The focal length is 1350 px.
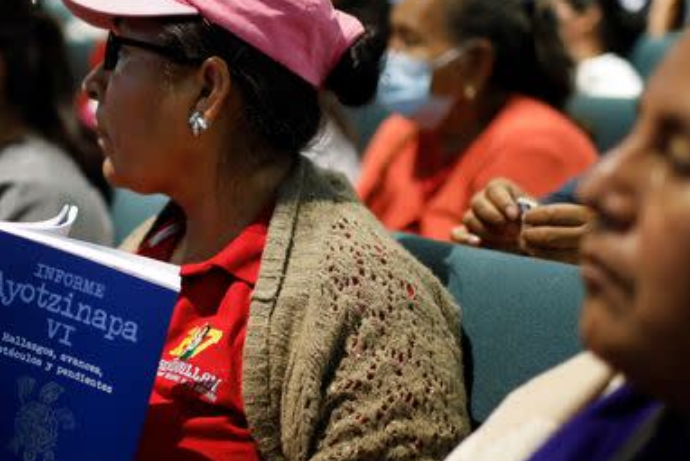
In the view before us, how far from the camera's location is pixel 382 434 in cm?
147

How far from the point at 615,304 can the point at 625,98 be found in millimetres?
2730

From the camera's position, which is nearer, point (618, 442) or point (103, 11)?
point (618, 442)

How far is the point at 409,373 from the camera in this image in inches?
59.9

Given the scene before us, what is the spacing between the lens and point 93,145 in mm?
2567

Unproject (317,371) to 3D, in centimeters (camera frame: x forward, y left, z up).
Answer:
(147, 3, -15)

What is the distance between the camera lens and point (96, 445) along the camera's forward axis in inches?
56.1

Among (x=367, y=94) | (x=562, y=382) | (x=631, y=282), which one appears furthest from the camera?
(x=367, y=94)

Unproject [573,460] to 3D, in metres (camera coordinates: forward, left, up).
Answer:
(1.15, -0.19, -0.19)

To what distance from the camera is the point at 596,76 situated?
186 inches

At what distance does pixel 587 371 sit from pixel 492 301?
0.51 meters

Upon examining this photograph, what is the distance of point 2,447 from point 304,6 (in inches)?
25.5

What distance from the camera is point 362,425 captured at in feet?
4.80

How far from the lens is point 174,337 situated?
1619 mm

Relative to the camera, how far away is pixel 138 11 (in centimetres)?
162

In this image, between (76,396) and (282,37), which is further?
(282,37)

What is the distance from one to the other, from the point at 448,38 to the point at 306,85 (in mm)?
1439

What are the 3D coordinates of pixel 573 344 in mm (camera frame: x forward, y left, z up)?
(1631, -269, -135)

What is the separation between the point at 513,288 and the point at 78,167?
979mm

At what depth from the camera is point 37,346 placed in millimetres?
1435

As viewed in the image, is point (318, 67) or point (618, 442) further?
point (318, 67)

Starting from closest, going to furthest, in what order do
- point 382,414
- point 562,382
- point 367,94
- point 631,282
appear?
point 631,282 → point 562,382 → point 382,414 → point 367,94

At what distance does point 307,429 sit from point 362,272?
0.67 feet
